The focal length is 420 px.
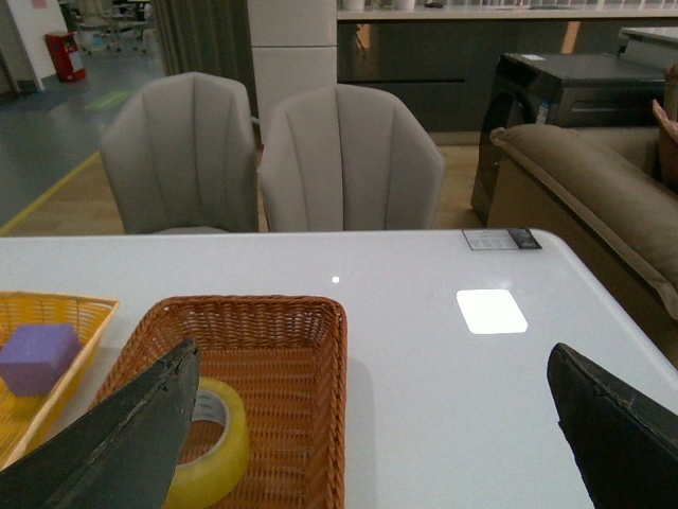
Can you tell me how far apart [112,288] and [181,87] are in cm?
67.8

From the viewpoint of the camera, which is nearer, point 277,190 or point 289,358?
point 289,358

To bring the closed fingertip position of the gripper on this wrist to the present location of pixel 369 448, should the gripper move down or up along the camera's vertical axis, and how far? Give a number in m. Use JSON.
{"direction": "down", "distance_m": 0.178}

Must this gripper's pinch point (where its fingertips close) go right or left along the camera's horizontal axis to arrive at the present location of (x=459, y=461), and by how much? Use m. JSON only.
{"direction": "right", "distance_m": 0.118}

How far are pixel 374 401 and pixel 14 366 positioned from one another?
41.0 cm

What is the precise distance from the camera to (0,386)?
50.3 cm

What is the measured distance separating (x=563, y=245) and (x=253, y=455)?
0.70 m

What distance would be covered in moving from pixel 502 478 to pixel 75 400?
1.591 ft

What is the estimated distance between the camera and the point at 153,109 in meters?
1.15

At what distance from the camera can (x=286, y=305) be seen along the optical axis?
1.759ft

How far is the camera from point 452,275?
73.9 cm

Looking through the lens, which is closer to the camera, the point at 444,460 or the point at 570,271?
the point at 444,460

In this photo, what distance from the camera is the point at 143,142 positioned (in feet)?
3.84

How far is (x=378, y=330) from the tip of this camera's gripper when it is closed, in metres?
0.52

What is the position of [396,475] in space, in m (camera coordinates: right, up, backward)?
(0.058, -0.218, -0.424)

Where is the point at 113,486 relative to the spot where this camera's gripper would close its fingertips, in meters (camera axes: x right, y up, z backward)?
(-0.045, -0.014, 0.032)

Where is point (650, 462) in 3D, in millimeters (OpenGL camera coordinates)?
(53, -34, -71)

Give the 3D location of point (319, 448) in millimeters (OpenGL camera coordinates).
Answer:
(-20, -185, -414)

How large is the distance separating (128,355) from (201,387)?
0.10 meters

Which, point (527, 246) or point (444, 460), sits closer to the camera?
point (444, 460)

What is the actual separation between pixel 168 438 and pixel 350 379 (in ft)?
1.50

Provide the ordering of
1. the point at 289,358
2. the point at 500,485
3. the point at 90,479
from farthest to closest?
the point at 289,358, the point at 500,485, the point at 90,479

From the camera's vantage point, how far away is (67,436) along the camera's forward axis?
0.220ft

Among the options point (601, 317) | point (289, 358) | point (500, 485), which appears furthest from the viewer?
point (601, 317)

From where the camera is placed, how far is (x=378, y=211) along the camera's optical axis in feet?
3.64

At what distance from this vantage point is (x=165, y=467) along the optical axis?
0.08 metres

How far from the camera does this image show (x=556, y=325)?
2.078 feet
